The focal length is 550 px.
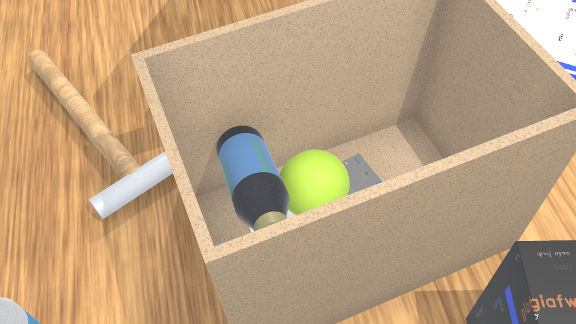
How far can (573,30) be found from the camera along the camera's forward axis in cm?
67.0

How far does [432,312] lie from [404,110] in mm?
236

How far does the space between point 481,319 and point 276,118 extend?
271 millimetres

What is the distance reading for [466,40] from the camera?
51.4 cm

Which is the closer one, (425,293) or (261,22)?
(261,22)

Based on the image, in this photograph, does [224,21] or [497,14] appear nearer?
[497,14]

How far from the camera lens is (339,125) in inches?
24.61

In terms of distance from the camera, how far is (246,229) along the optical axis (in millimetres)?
598

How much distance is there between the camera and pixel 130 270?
57.8 cm

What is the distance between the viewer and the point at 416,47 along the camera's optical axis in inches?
22.54

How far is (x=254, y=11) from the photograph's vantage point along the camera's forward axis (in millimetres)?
806

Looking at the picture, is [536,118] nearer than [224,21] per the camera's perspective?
Yes

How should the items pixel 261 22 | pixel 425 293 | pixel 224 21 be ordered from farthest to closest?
pixel 224 21, pixel 425 293, pixel 261 22

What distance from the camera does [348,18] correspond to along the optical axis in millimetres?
502

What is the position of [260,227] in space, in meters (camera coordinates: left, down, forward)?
(0.022, 0.052, 0.443)

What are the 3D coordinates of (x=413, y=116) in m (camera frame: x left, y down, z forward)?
(-0.153, -0.055, 0.673)

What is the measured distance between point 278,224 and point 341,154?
1.009 ft

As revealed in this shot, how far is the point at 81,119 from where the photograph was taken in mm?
670

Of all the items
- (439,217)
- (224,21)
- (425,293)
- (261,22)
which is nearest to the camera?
(439,217)

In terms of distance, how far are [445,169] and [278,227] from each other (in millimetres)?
119

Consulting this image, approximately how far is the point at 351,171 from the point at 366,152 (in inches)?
2.27

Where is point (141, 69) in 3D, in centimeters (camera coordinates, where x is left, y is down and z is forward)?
(11.6, -7.3, 43.8)

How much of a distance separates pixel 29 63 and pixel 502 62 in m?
0.596
